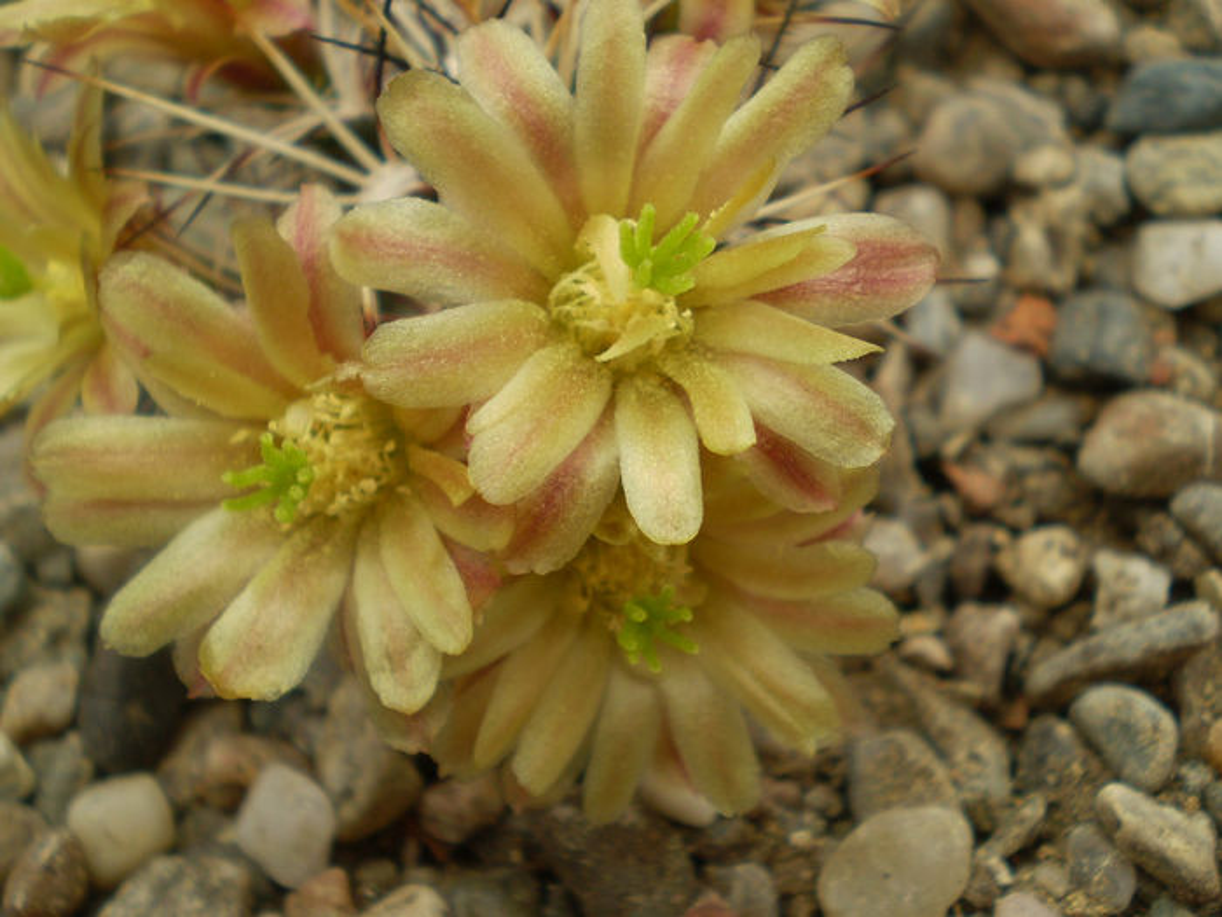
The range from the camera to the flower petal at (430, 255) is 9.2 centimeters.
Looking at the rounded pebble at (287, 825) and the green stigma at (664, 254), the one further back is the rounded pebble.
The flower center at (323, 458) and the pebble at (1125, 652) sit about 5.2 centimeters from each other.
The distance between the lens and the pebble at (1125, 652) is 11.7 centimeters.
The partially opened flower at (269, 477) is at a depth of 9.7 centimeters.
From the look of it, the spot at (140, 304) is 9.6 centimeters from the camera.
